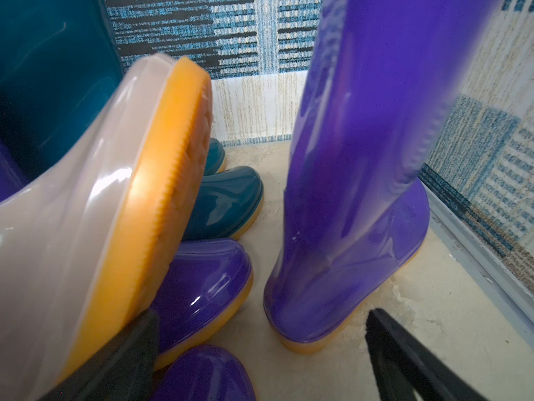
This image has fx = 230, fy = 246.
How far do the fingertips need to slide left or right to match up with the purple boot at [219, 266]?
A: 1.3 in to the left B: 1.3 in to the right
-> A
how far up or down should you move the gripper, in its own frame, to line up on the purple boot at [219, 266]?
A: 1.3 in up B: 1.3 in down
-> B
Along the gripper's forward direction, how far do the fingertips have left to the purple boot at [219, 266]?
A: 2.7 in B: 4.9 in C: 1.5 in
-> A
